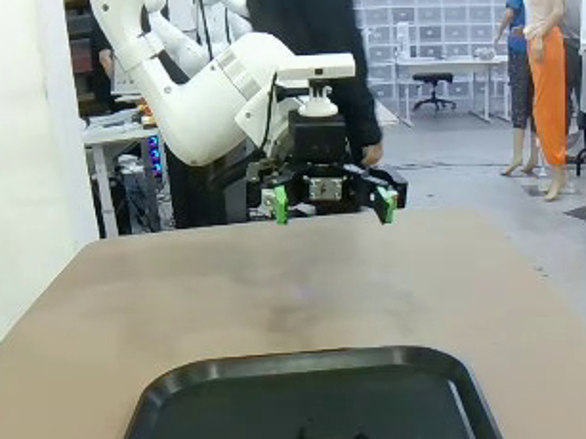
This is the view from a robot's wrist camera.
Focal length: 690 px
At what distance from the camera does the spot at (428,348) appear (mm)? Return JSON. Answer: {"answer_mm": 551}
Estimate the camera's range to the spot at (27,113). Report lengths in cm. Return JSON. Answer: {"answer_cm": 174.3}
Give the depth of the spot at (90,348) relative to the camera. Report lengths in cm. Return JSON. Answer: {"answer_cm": 64.5}
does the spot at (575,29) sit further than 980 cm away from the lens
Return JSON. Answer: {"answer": false}
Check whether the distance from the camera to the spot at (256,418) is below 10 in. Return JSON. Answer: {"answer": false}
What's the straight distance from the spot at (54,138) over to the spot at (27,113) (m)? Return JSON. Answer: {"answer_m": 0.102}
